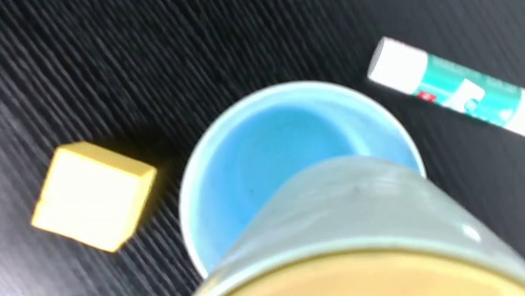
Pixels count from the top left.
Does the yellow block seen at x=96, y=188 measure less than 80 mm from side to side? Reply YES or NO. YES
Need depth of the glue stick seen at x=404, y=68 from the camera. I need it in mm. 267 mm
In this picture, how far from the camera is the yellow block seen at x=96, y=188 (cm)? 24.6 cm
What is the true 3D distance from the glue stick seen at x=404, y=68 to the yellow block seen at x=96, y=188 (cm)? 15.0 cm
